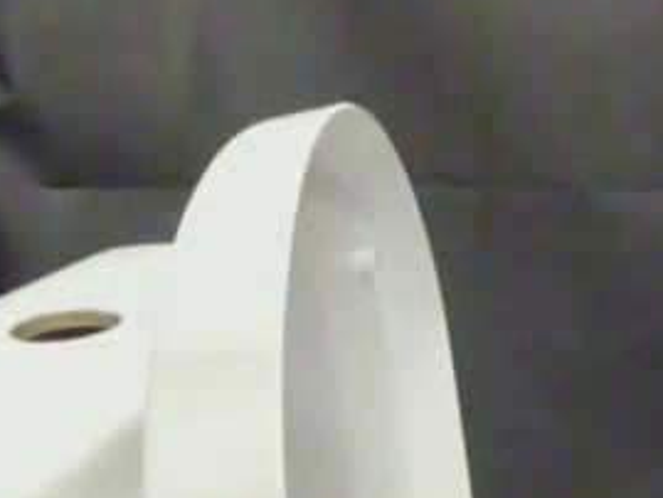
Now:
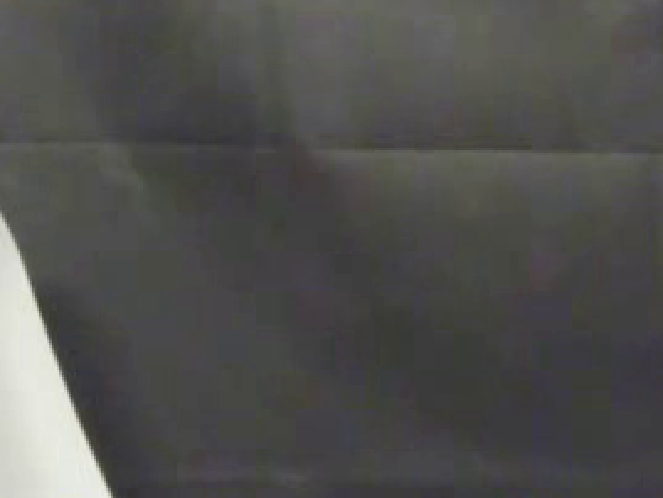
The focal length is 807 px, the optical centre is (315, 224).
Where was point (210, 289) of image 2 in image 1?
[477, 333]
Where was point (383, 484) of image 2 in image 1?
out of view
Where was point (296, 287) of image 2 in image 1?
[562, 326]
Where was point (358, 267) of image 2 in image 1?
[621, 303]
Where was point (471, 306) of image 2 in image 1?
out of view
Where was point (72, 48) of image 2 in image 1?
[337, 74]
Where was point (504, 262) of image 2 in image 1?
out of view
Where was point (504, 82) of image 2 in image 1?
out of view
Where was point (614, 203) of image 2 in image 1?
out of view
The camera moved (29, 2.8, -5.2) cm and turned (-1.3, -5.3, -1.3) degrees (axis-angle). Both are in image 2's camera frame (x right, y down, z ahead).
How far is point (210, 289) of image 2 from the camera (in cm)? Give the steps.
In image 1: (477, 333)
Lens distortion: too large to triangulate
Depth by eye: about 71.3 cm
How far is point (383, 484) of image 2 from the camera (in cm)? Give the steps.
In image 1: out of view, so can't triangulate
Depth by eye: about 75.1 cm
